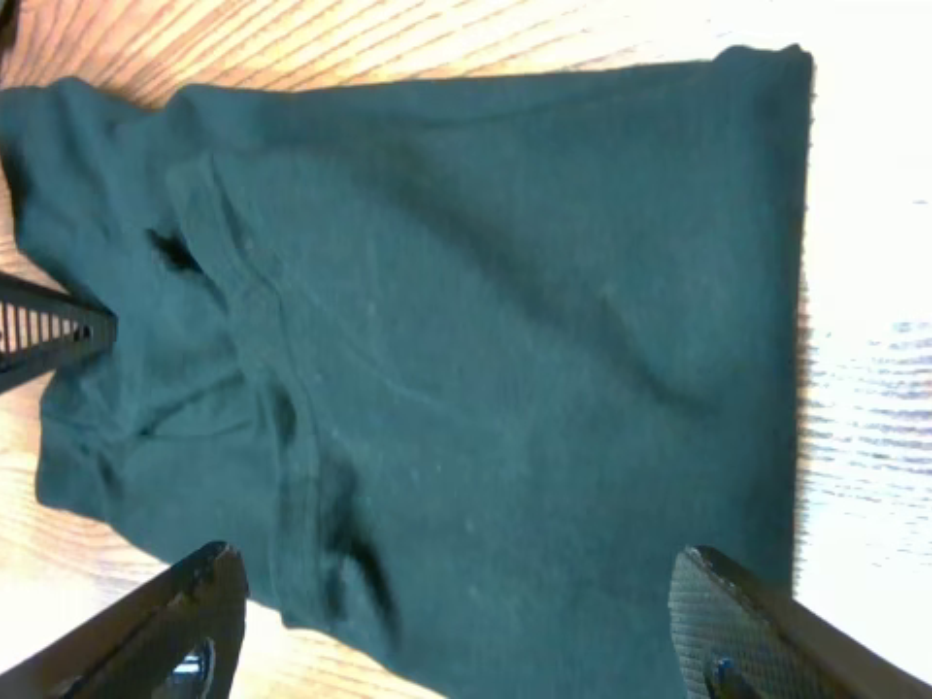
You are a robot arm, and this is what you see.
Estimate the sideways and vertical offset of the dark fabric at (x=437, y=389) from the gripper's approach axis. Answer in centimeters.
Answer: 0.7 left and 3.6 down
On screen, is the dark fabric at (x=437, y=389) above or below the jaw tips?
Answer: Above
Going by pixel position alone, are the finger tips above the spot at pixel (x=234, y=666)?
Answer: Yes
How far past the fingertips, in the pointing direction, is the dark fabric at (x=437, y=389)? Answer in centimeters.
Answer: 12.7
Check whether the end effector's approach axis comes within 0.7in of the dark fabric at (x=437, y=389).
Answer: No
